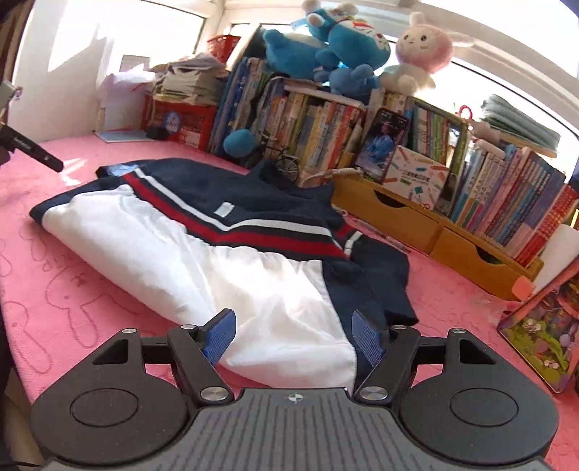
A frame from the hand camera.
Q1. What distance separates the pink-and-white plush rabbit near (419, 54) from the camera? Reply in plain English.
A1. Close to 0.451 m.

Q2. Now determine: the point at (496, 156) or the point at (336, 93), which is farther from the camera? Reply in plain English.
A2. The point at (336, 93) lies farther out.

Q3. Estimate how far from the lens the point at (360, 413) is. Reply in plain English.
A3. That's 0.049 m.

